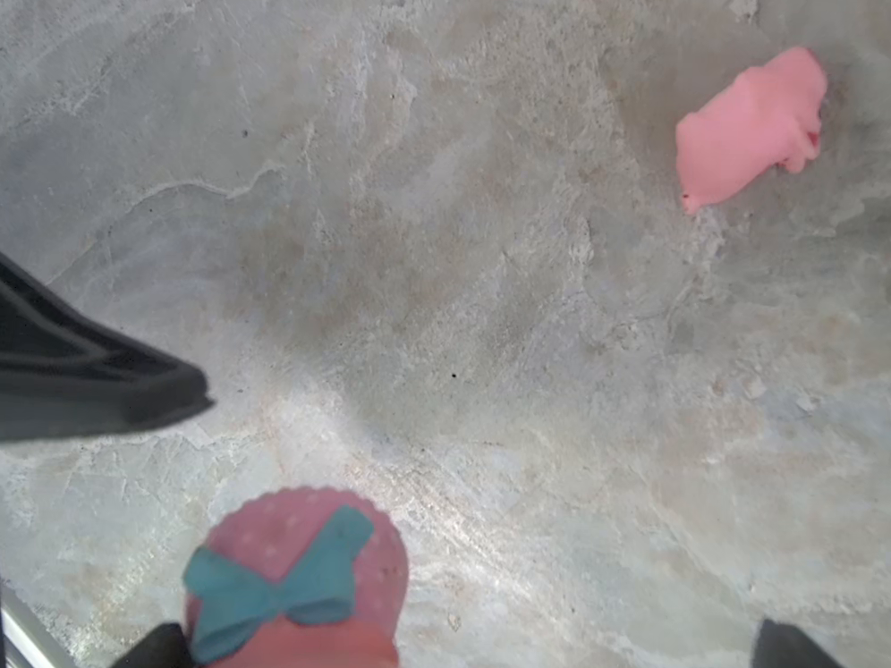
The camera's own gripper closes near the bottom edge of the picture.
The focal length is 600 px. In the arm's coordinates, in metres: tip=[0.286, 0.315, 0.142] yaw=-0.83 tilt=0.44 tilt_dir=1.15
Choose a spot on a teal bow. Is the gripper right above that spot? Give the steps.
Teal bow: pixel (325, 587)
Where the gripper would land: (486, 657)
Gap right in the image ≈ -0.021 m
Gap up in the image ≈ 0.014 m
Image right, in the arm's axes = (cos(yaw), sin(yaw)) = (cos(-0.83), sin(-0.83)) = (0.675, -0.738)
Image up, in the arm's axes = (-sin(yaw), cos(yaw)) = (0.738, 0.675)
Move = gap right × image right + gap up × image up = -0.021 × (0.675, -0.738) + 0.014 × (0.738, 0.675) = (-0.004, 0.025) m
New position = tip + move = (0.286, 0.315) + (-0.004, 0.025) = (0.282, 0.340) m
Distance to move = √((-0.004)² + 0.025²) = 0.025 m
Lined up (within 0.02 m)? 0.025 ≥ 0.02, so no
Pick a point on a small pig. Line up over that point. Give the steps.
Small pig: pixel (752, 127)
Where the gripper would land: (486, 657)
Gap right in the image ≈ 0.059 m
Gap up in the image ≈ 0.096 m
Image right, in the arm's axes = (cos(yaw), sin(yaw)) = (cos(-0.83), sin(-0.83)) = (0.675, -0.738)
Image up, in the arm's axes = (-sin(yaw), cos(yaw)) = (0.738, 0.675)
Move = gap right × image right + gap up × image up = 0.059 × (0.675, -0.738) + 0.096 × (0.738, 0.675) = (0.111, 0.021) m
New position = tip + move = (0.286, 0.315) + (0.111, 0.021) = (0.397, 0.336) m
Distance to move = √(0.111² + 0.021²) = 0.113 m
Already lined up (within 0.02 m)? 0.113 ≥ 0.02, so no
